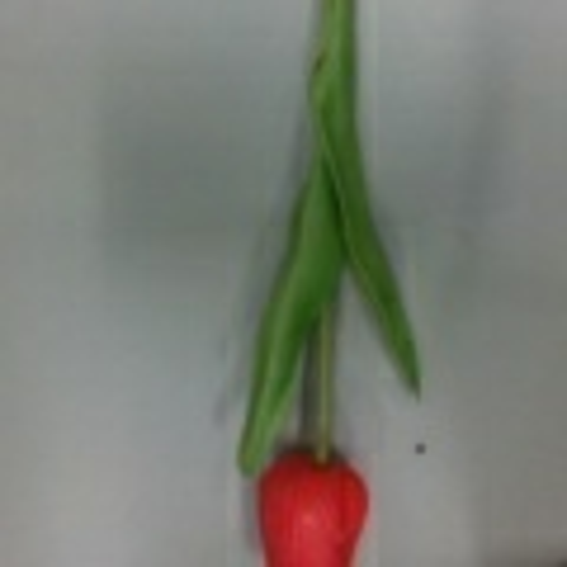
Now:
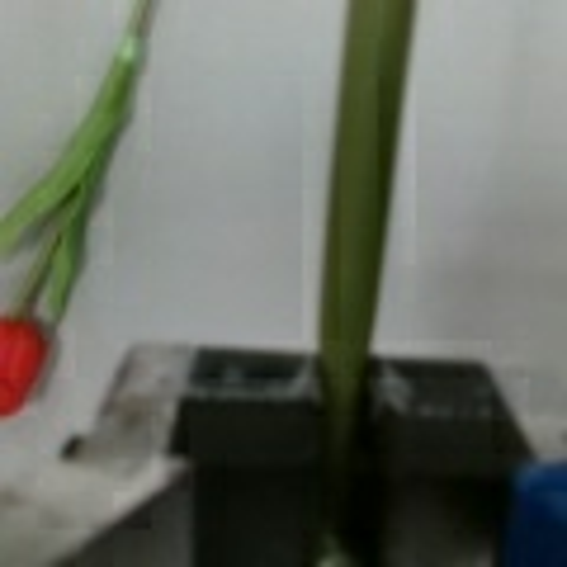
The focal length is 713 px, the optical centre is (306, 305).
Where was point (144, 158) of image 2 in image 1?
out of view
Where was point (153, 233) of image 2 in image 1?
out of view
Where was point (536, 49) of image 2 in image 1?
out of view
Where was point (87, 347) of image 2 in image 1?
out of view
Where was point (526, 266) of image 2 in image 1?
out of view
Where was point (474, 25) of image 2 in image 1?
out of view
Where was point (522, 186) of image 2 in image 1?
out of view
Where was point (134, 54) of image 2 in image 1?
out of view
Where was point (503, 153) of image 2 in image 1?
out of view
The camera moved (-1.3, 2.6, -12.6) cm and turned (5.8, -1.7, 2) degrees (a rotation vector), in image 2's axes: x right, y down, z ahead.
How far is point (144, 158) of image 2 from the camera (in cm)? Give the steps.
Match in image 1: out of view, so can't triangulate
Depth ≈ 31.3 cm
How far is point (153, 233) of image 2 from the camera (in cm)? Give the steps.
Match in image 1: out of view, so can't triangulate
Depth ≈ 32.3 cm
